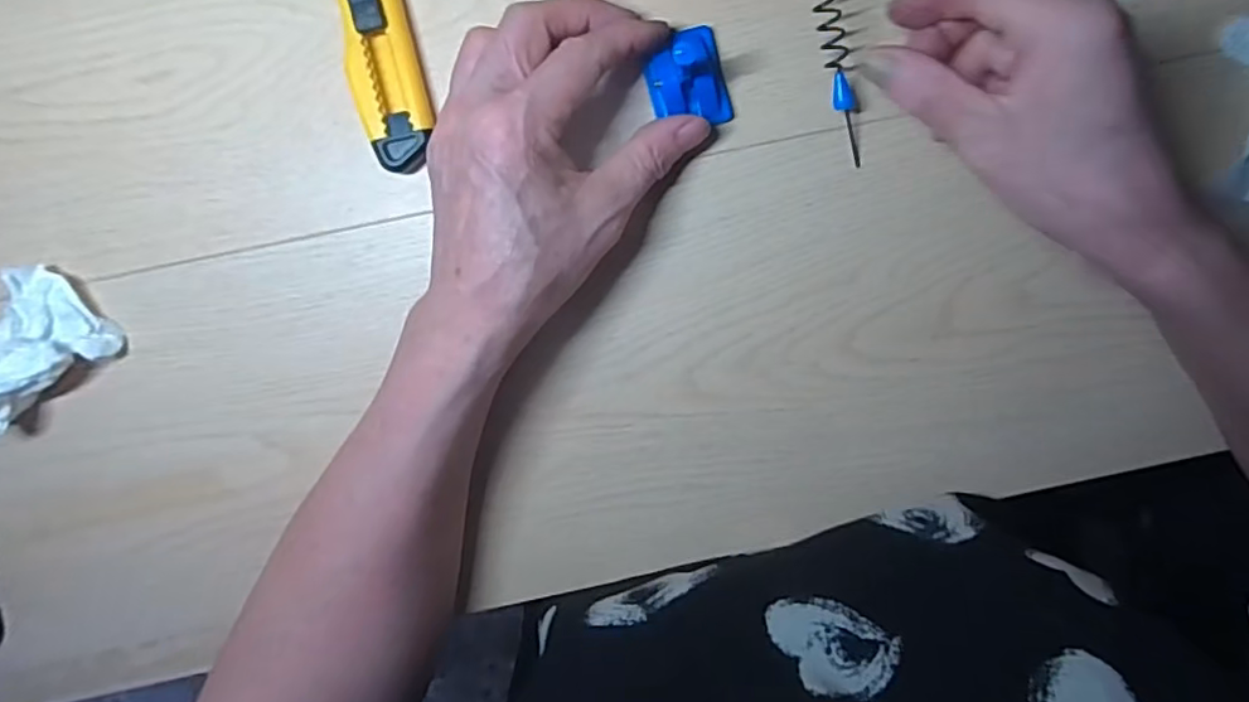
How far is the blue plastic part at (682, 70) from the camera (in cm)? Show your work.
Edges: (689, 27), (714, 127)
Physical size ≈ 4.7 cm
Size in the image = √((714 - 689)² + (127 - 27)²) = 103 px
Focal length ≈ 730 px
Distance = focal length × physical size / size in the image = 730 × 4.7 / 103 = 33.3 cm
